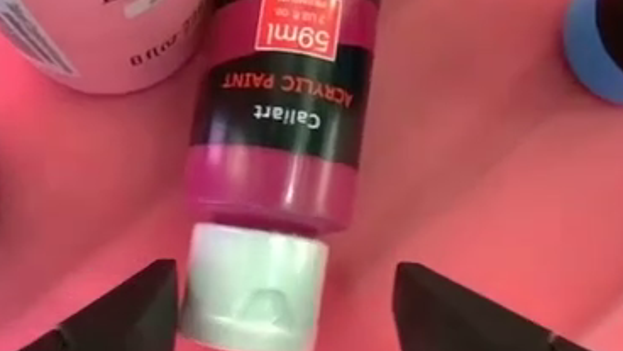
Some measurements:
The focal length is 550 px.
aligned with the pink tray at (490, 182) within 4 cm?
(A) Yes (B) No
(B)
